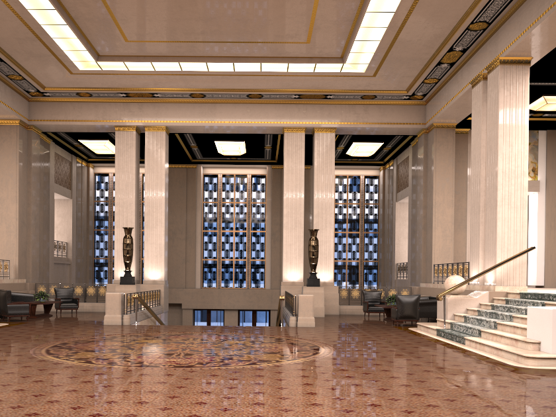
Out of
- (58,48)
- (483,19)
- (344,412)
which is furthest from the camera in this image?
(58,48)

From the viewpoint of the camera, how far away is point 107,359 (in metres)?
8.44

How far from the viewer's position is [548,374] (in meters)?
7.55

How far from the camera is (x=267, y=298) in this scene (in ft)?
85.4

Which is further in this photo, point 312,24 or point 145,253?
point 145,253

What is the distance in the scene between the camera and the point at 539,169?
67.5ft

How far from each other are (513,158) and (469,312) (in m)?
3.70

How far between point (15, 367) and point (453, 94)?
562 inches

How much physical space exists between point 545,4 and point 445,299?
20.3 ft

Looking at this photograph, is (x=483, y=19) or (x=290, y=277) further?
(x=290, y=277)

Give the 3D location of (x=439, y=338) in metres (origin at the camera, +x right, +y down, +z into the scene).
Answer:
(3.37, 2.70, 12.01)

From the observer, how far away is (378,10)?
550 inches

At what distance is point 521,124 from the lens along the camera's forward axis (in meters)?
14.0

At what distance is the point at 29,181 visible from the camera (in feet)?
65.5

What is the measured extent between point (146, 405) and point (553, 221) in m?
18.4

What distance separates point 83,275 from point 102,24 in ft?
45.8

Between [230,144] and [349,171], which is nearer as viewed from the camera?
[230,144]

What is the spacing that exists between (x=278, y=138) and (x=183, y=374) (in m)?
16.2

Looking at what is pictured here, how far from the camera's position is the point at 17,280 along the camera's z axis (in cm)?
1878

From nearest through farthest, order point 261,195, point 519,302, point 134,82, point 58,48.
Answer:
point 519,302 < point 58,48 < point 134,82 < point 261,195

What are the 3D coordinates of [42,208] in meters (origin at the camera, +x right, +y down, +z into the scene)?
(-8.59, -0.01, 21.18)

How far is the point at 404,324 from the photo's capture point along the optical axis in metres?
15.6

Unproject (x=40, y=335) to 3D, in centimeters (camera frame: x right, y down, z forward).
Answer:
(-489, 259, 1161)
